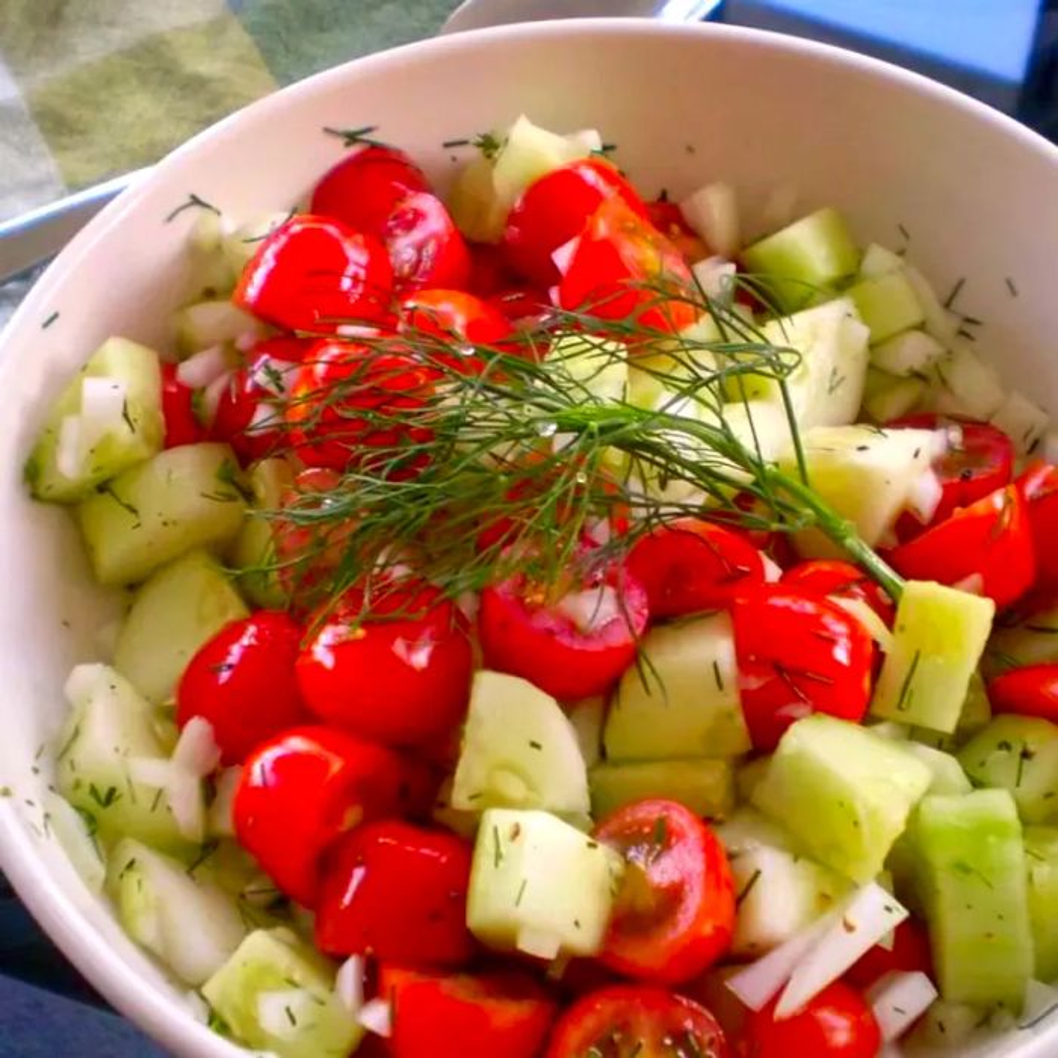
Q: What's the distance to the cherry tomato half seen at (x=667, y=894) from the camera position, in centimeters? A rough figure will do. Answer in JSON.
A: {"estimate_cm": 31}
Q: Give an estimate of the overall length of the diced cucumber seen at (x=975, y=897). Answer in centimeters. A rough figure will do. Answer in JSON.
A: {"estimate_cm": 3}
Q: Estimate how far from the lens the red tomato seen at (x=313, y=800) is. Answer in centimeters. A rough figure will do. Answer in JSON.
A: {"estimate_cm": 32}
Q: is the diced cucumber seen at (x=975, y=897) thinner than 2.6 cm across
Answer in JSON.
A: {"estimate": true}
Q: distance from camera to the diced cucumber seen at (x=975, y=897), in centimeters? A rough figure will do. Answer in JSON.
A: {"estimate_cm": 31}
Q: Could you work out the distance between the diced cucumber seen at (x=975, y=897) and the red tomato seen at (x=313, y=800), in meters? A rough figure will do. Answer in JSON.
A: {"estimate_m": 0.09}
